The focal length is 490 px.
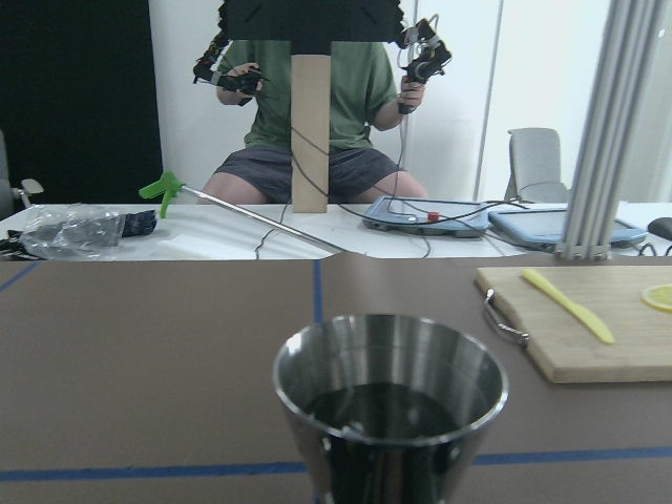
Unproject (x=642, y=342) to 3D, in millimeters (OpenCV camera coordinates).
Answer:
(302, 87, 482)

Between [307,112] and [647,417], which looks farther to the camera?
[307,112]

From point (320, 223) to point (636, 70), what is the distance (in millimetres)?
756

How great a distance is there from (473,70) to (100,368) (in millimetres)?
2457

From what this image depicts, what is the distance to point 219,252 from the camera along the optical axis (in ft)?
3.35

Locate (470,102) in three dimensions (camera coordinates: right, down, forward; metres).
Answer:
(0.700, -0.795, 2.545)

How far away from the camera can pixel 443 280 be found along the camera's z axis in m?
0.66

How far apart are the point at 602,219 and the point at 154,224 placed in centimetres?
92.1

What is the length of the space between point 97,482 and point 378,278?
1.358 ft

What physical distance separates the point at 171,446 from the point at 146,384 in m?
0.09

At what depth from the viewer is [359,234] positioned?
1.14 meters

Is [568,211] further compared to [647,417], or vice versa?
[568,211]

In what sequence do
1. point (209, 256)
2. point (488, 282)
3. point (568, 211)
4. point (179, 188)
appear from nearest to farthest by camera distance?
1. point (488, 282)
2. point (568, 211)
3. point (209, 256)
4. point (179, 188)

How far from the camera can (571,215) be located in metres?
0.70

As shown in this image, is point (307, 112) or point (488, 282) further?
point (307, 112)

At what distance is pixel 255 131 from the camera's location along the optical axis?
1.71 m

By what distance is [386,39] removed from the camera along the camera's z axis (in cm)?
117.9

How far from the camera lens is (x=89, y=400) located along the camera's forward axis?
415mm

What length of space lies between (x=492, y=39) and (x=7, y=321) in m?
2.49

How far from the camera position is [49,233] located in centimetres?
92.5

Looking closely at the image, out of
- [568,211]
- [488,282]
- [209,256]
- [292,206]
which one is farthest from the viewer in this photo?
[292,206]

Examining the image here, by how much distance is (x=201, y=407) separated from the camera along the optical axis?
0.41m

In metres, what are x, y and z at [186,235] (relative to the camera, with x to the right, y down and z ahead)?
(-0.344, -0.044, 1.118)
